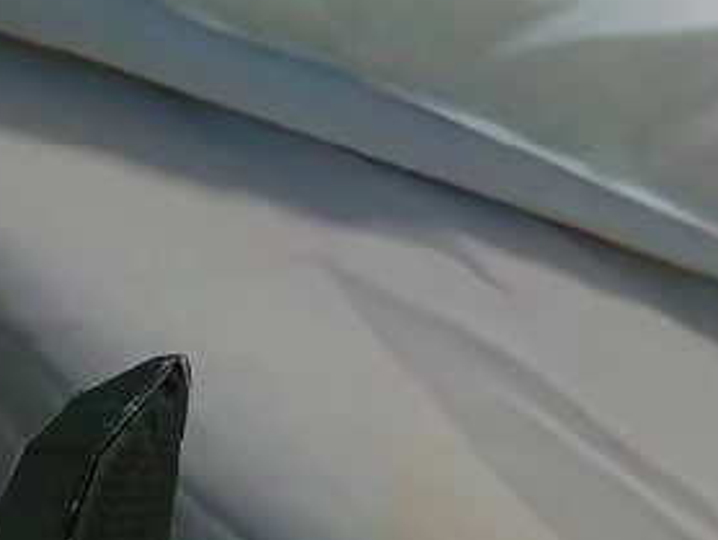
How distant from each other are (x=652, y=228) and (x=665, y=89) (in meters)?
0.023

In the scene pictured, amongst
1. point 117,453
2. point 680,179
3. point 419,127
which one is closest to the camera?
point 117,453

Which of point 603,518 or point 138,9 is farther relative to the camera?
point 138,9

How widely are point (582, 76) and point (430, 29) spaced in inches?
1.19

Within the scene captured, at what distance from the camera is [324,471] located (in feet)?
0.596

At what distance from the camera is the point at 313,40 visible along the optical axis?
198mm

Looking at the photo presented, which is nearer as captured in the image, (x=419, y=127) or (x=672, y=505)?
(x=672, y=505)

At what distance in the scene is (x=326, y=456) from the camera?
183mm

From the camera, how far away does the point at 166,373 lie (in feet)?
0.350

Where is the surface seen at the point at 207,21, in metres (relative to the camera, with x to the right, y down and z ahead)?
(-0.029, -0.048, 0.208)

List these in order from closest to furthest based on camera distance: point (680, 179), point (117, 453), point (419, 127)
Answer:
point (117, 453) < point (680, 179) < point (419, 127)

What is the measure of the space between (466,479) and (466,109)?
6.4cm

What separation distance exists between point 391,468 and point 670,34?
8.6 centimetres

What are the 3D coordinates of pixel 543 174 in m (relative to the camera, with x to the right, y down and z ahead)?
(0.031, -0.016, 0.177)

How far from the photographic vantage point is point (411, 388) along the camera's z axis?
18.7cm

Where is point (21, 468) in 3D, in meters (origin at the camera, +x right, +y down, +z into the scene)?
(-0.027, 0.016, 0.086)

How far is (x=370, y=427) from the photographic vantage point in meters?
0.185

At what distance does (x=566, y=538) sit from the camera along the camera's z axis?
16.7 centimetres

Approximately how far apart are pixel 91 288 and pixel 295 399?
1.95 inches

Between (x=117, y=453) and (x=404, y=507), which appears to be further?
(x=404, y=507)

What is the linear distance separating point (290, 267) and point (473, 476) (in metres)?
0.054

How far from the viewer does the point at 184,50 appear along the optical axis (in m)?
0.214

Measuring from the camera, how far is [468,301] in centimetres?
19.1
